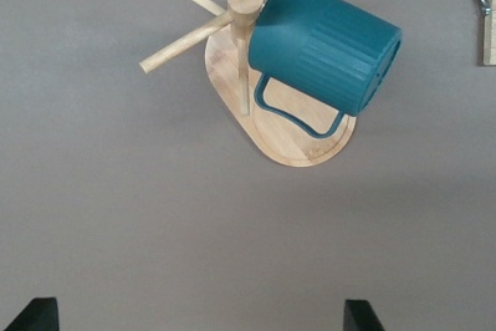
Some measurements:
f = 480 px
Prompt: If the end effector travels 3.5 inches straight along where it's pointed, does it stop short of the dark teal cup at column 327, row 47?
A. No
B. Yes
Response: B

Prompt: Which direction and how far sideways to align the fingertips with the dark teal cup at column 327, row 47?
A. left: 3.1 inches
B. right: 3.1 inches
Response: B

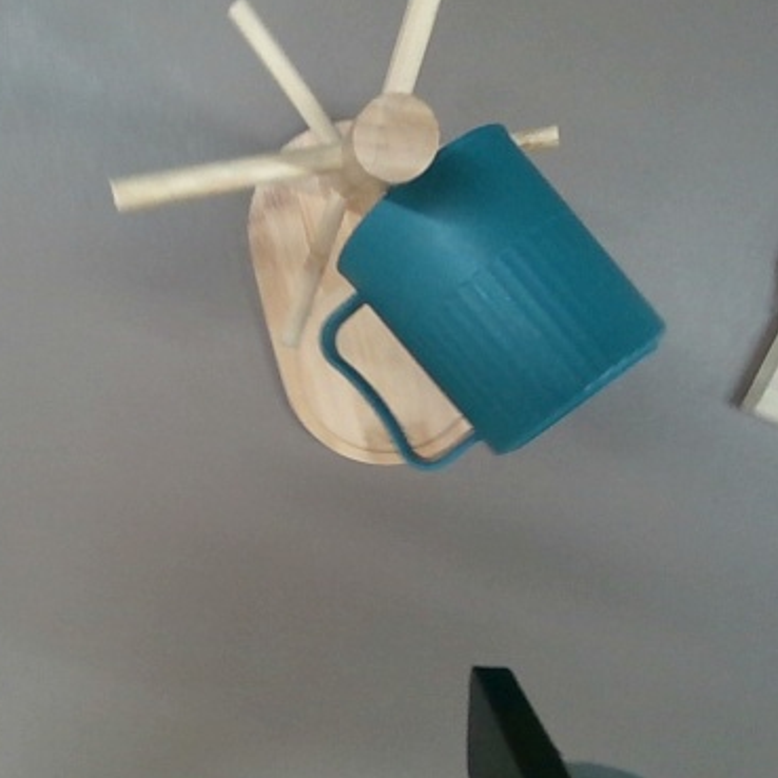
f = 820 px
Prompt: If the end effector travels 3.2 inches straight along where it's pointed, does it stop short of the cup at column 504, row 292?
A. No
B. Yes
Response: B

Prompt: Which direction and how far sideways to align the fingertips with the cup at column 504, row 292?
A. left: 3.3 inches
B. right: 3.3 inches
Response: B

